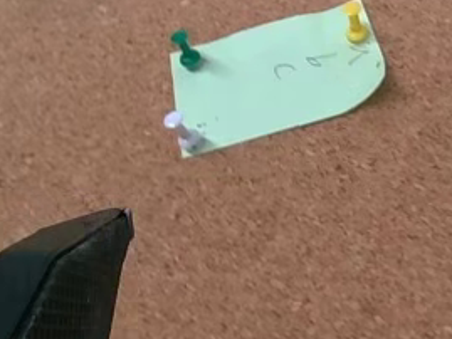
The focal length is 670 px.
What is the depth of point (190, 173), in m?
0.220
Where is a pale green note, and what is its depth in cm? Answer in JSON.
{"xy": [286, 74], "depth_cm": 23.5}
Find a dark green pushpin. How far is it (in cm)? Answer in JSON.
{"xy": [189, 57], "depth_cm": 24.2}
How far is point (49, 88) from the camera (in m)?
0.253
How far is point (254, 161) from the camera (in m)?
0.218
